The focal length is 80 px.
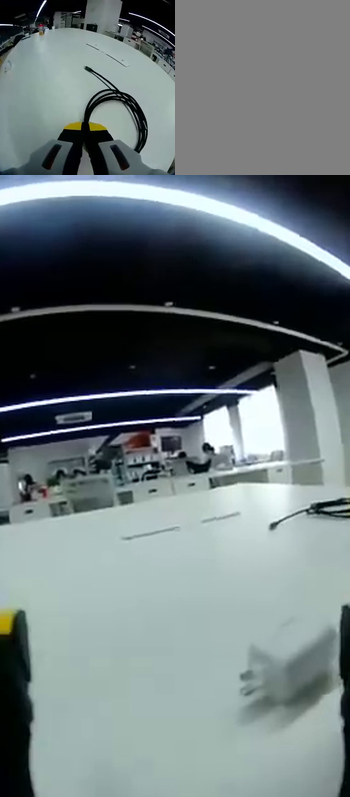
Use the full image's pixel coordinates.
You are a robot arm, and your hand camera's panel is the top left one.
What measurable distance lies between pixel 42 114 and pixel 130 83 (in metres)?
0.26

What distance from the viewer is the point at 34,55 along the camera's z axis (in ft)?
0.97

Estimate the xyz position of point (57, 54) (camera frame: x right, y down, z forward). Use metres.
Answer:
(-0.137, -0.153, 0.308)

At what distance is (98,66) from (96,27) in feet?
9.92

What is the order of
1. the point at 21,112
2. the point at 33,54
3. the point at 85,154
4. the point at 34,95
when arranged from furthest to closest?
the point at 33,54 > the point at 34,95 > the point at 21,112 > the point at 85,154

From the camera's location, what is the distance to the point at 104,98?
0.17 meters

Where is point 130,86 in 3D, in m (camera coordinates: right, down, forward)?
(0.134, -0.002, 0.217)

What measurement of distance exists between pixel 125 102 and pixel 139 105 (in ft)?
0.17

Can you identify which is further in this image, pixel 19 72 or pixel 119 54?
pixel 119 54

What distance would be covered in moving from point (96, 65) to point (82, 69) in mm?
60

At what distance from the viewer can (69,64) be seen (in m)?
0.25

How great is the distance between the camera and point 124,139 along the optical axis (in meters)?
0.11

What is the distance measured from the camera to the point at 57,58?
277mm

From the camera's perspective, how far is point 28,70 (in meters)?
0.21

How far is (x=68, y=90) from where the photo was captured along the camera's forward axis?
17.9cm

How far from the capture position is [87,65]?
26.3cm

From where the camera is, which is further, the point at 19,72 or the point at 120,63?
the point at 120,63
